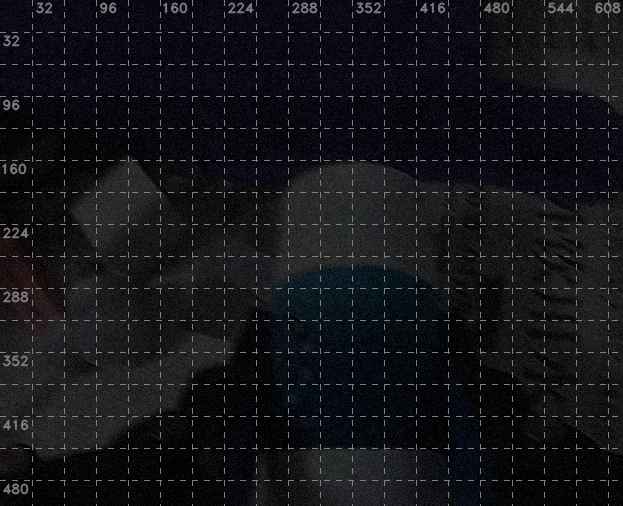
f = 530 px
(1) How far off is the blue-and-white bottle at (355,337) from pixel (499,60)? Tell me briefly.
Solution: Best guess: 13.5 cm.
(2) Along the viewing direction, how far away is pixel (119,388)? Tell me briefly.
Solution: The camera is 16.1 cm from pixel (119,388).
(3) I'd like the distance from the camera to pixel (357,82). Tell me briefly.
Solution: About 14.1 cm from the camera.
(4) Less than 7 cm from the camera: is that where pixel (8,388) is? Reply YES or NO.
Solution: NO
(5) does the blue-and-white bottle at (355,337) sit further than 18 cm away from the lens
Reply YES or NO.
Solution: NO
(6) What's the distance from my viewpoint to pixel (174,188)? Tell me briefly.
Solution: It's about 18.1 cm away.
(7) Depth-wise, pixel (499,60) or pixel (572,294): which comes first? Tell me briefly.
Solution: It looks like pixel (572,294) is nearer.
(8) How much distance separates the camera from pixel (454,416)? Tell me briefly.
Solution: Roughly 9.0 cm.
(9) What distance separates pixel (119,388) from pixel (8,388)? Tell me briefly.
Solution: ~5.1 cm
